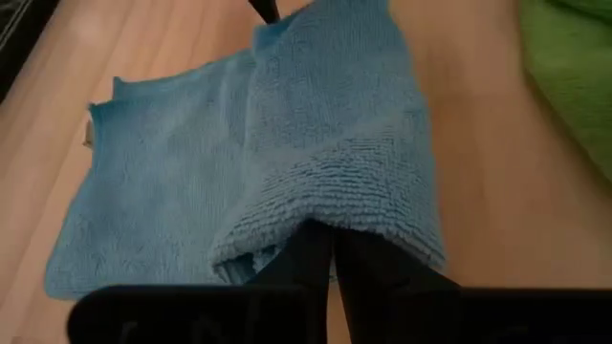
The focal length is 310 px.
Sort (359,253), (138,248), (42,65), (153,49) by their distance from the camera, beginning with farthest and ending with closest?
(42,65), (153,49), (138,248), (359,253)

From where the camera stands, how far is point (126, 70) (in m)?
0.253

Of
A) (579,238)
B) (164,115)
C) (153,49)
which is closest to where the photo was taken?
(579,238)

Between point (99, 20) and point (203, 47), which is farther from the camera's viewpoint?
point (99, 20)

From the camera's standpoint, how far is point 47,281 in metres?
0.183

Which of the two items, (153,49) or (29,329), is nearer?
(29,329)

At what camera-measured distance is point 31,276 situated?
0.192m

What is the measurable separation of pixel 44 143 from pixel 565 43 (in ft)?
1.139

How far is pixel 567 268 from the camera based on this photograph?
0.113m

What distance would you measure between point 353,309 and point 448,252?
64mm

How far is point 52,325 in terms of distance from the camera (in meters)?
0.173

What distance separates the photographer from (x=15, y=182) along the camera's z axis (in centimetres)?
23.7

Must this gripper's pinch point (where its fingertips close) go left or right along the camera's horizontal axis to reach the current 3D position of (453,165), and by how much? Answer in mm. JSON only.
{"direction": "right", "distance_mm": 56}

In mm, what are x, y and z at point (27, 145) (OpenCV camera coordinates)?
(-232, -24, 252)

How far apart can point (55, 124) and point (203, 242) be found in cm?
19.3

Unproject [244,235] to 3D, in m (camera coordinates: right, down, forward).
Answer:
(-0.020, 0.019, 0.098)

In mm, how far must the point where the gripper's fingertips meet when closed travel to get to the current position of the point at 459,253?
55

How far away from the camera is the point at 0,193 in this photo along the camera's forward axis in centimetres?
23.7

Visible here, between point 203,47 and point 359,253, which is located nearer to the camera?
point 359,253

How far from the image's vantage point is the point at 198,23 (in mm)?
248

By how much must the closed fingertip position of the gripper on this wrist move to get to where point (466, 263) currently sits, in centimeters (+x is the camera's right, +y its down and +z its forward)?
(5.3, 1.6, 1.4)

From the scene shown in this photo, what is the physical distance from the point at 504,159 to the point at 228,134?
0.472 feet

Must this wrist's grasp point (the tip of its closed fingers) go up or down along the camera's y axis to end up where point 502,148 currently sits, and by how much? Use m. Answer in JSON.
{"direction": "up", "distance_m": 0.031}

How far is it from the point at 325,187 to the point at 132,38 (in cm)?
27.0

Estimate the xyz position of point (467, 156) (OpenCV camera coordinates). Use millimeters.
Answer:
(72, -9, 140)

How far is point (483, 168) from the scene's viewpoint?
0.136m

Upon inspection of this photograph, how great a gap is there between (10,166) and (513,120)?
35.0 cm
